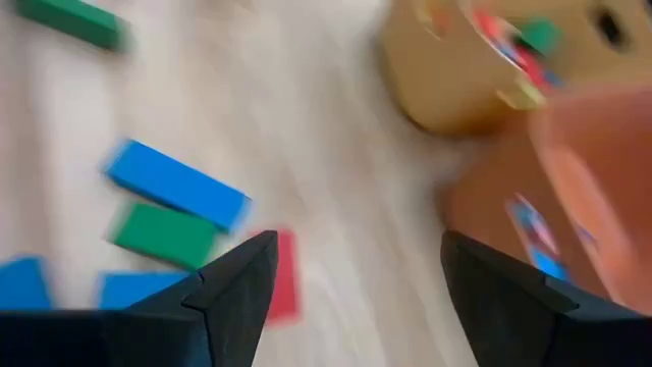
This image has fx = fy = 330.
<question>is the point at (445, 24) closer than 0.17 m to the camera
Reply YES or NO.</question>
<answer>NO.</answer>
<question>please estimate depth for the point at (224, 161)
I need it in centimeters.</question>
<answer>About 25 cm.</answer>
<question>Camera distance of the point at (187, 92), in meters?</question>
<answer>About 0.26 m.</answer>
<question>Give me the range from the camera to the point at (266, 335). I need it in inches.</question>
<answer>About 9 in.</answer>
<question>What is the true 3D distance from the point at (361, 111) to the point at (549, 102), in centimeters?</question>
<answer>About 15 cm.</answer>
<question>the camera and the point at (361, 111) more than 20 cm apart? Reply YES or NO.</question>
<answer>YES.</answer>
